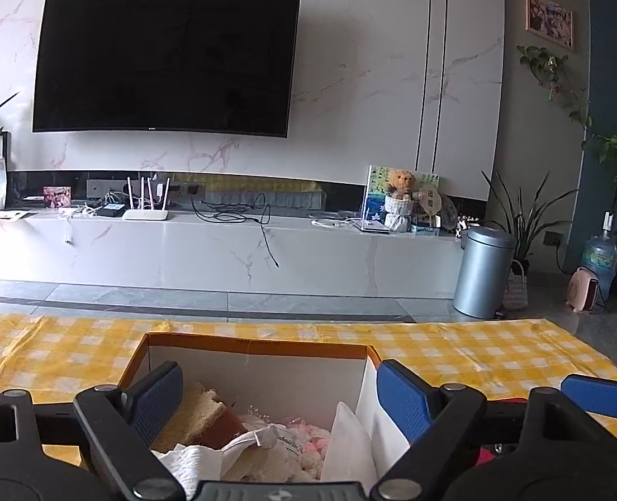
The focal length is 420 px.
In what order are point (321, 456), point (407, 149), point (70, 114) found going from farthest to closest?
point (407, 149) → point (70, 114) → point (321, 456)

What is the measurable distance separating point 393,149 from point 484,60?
0.746m

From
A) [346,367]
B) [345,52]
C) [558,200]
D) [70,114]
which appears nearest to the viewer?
[346,367]

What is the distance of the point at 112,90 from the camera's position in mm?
1561

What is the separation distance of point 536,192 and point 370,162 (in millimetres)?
1091

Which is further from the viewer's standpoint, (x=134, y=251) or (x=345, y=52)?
(x=345, y=52)

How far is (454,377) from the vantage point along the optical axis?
52.9 centimetres

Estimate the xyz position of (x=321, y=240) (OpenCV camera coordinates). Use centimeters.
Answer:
(5.3, -4.3, 176.8)

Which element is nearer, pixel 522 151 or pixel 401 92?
pixel 401 92

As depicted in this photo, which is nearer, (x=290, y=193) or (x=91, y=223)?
(x=91, y=223)

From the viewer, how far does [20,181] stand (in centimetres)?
168.9

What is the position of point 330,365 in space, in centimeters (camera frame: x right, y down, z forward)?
(2.1, 10.3, 36.6)

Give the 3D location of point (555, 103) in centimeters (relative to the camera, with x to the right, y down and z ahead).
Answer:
(149.8, -89.5, 208.2)

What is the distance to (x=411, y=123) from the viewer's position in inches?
76.80

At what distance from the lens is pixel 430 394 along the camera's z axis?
106 mm

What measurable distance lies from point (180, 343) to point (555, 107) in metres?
2.554

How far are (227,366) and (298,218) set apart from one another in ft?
5.144

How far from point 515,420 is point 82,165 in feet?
6.649

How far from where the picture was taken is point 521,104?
6.718ft

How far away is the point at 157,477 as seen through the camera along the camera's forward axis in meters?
0.059

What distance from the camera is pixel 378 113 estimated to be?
190.9 cm

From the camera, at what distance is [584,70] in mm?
2052

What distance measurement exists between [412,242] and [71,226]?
1493 millimetres
